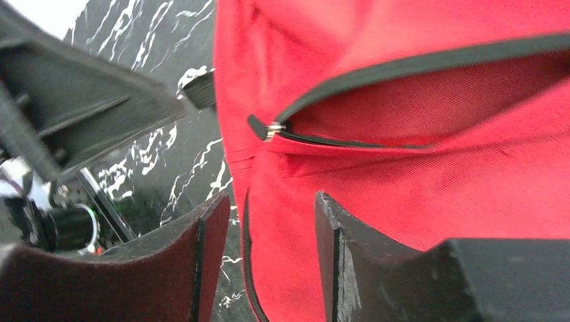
Should the camera swing left or right to carry the zipper located at (517, 48) away from the centre of the view?
left
After exchanging the two side halves of this picture, would the right half contain the part of the red bag fabric located at (450, 169)?
no
